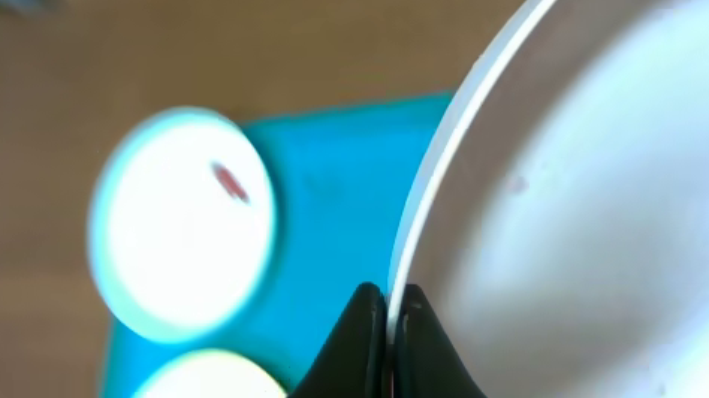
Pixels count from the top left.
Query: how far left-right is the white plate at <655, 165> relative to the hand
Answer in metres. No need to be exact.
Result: I'd say 0.06 metres to the right.
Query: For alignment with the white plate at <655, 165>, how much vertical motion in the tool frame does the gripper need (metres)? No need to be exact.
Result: Nudge it 0.02 metres up.
